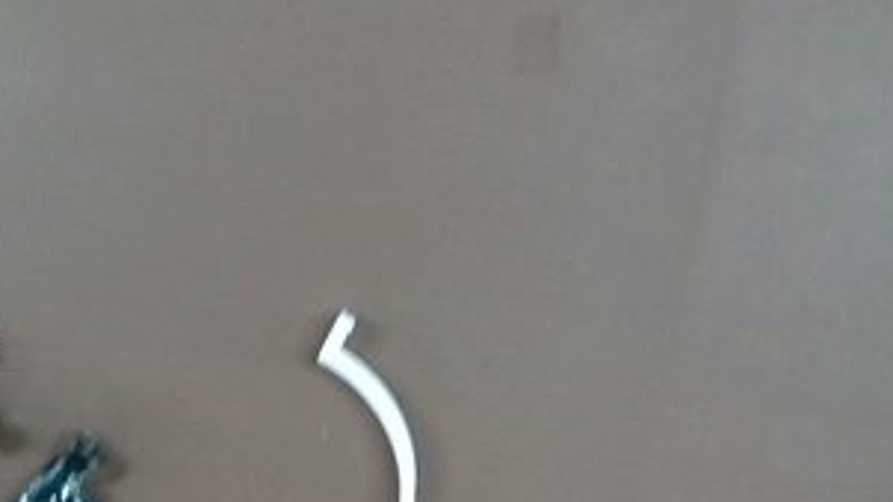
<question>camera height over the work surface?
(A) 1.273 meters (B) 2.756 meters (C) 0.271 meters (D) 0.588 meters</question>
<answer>D</answer>
